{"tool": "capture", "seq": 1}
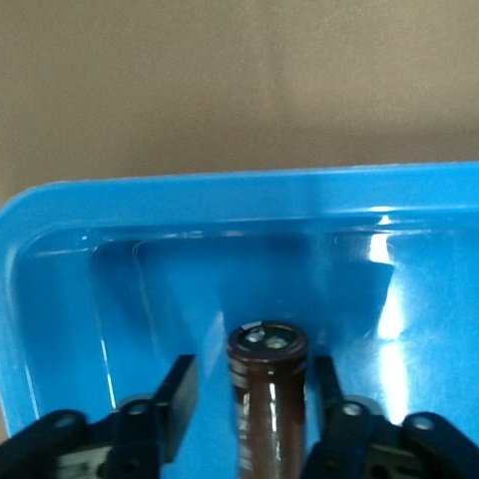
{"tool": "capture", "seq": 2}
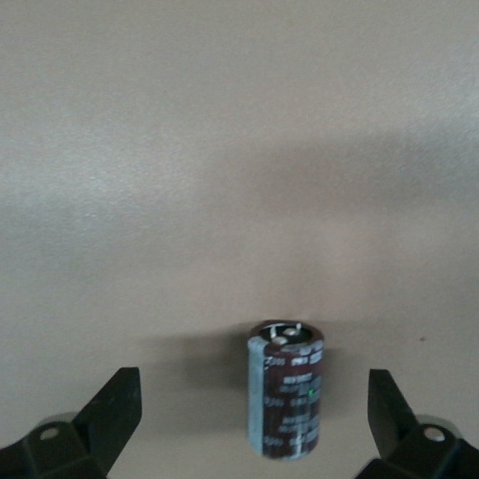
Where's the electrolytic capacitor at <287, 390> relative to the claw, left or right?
right
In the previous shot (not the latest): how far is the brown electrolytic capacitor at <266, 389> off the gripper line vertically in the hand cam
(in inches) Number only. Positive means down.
-0.7
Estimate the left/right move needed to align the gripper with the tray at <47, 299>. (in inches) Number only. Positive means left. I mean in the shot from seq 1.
2.8
